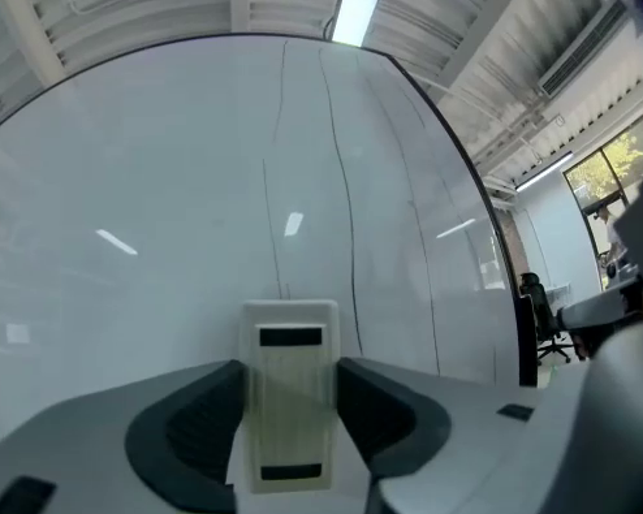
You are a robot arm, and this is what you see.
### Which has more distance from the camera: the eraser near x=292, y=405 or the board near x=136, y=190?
the board

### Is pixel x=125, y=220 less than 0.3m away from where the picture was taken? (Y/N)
Y

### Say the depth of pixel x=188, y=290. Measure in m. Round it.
0.13m

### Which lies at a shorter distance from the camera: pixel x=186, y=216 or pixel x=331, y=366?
pixel x=331, y=366

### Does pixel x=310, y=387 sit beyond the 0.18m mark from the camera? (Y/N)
N

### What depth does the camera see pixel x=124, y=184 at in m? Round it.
0.14m

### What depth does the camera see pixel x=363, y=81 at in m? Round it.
0.29m

